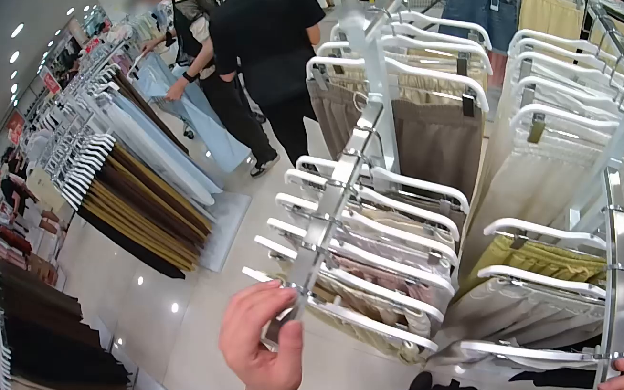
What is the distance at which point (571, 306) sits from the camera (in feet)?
1.112

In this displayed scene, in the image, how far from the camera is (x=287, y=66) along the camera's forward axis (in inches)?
47.65

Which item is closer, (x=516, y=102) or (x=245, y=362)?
(x=245, y=362)

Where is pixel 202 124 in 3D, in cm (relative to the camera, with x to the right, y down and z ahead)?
(-62.2, -38.9, 152.6)

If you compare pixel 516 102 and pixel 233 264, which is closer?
pixel 516 102

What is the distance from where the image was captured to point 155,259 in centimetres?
150.2

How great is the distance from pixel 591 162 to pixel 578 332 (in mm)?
457

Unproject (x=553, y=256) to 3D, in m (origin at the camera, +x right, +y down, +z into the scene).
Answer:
(0.424, 0.106, 0.382)

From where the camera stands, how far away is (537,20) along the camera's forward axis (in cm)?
99.3

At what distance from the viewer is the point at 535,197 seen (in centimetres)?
46.8

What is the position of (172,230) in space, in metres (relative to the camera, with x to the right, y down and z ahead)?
(-0.788, 0.178, 1.504)

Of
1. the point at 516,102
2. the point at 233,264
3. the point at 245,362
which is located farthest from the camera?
the point at 233,264

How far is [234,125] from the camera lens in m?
1.794

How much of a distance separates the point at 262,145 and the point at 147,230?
3.578 ft

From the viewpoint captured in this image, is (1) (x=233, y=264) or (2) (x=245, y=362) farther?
(1) (x=233, y=264)

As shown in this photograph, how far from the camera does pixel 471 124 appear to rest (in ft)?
1.426

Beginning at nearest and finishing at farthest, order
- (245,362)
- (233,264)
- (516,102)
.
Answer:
(245,362) → (516,102) → (233,264)

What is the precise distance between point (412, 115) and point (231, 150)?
4.547 feet

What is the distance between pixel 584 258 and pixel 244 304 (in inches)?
22.06

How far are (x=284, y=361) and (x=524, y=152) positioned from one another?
1.548 ft

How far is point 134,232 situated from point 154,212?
15.9cm

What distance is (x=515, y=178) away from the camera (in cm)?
45.2

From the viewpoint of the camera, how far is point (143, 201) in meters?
1.329
